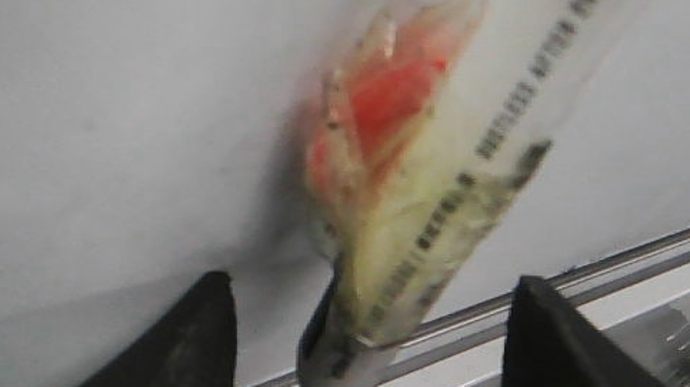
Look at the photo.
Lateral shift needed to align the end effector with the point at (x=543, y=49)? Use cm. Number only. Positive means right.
1.7

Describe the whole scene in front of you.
A crumpled, translucent plastic wrapper or bag with dark printed lettering and some red and pale yellow areas stands out against a plain greyish-white surface. Two dark, blurry gripper fingers show at the bottom of the view, one on each side of the wrapper's lower end. A shiny metallic-looking edge runs diagonally across the lower right.

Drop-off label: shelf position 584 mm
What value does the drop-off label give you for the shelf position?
The label gives a shelf position of 584 mm.

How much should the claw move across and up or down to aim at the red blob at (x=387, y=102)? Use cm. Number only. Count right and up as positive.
(0.2, 4.3)

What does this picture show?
It shows a crumpled, printed plastic wrapper with red and yellowish parts in front of a pale surface, with your dark gripper fingers at the bottom edge.

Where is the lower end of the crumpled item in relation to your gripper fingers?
Between the two fingers in the view

